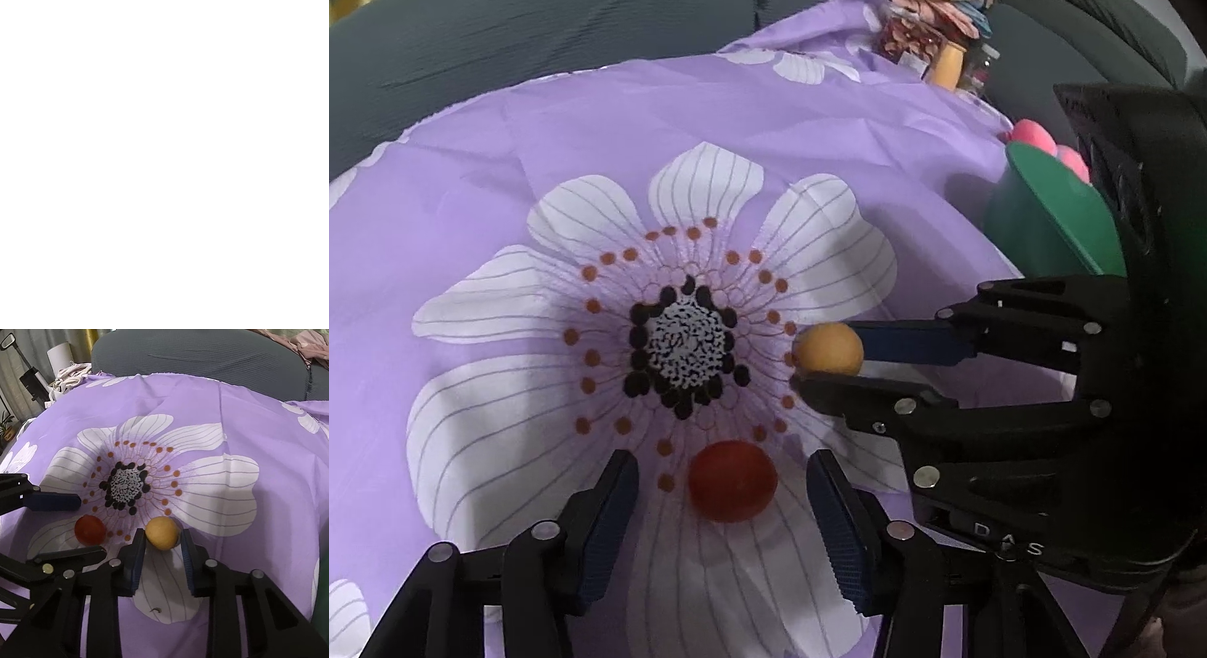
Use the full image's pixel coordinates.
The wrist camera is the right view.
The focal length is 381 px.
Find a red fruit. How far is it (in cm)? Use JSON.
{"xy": [732, 479], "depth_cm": 11.2}
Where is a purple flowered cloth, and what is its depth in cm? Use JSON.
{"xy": [541, 170], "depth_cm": 19.5}
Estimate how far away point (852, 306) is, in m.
0.162
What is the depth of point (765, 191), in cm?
16.8
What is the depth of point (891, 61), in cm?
40.2
